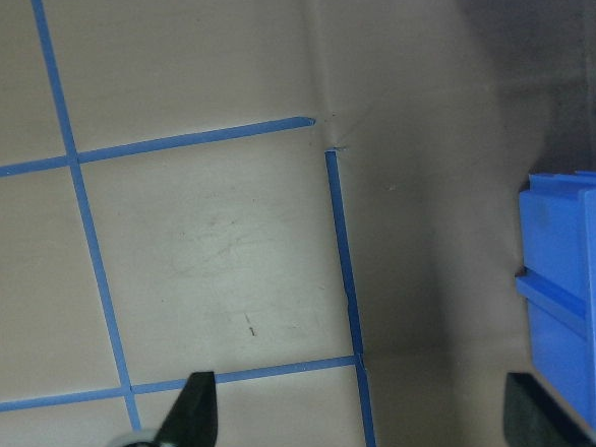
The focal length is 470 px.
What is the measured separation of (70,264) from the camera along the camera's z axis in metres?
0.47

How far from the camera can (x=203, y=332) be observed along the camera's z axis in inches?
18.59

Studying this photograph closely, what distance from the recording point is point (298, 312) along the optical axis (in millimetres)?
463

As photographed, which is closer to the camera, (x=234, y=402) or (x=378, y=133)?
(x=378, y=133)

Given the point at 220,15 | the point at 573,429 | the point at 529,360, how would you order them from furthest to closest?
the point at 529,360, the point at 220,15, the point at 573,429

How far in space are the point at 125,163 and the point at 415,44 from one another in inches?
11.31

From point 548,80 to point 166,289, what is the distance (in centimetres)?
40.6

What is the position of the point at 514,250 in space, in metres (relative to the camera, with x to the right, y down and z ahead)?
(0.206, 0.026, 0.442)

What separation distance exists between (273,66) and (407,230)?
0.20 m

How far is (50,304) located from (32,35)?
25.5 centimetres

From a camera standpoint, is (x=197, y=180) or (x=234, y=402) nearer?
(x=197, y=180)

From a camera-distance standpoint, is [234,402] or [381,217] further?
[234,402]

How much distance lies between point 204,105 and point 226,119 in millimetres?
23

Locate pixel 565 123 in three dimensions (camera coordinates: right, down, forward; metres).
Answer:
(0.243, -0.091, 0.421)

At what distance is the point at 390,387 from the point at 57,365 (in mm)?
340

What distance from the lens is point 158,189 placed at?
0.45 meters

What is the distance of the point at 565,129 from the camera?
1.385ft

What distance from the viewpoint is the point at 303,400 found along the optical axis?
0.48m

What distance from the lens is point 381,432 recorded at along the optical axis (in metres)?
0.48

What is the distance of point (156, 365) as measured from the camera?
481mm

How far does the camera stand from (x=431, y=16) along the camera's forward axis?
414 millimetres

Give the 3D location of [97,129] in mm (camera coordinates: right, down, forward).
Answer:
(-187, -88, 446)

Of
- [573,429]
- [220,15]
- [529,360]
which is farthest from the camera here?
[529,360]
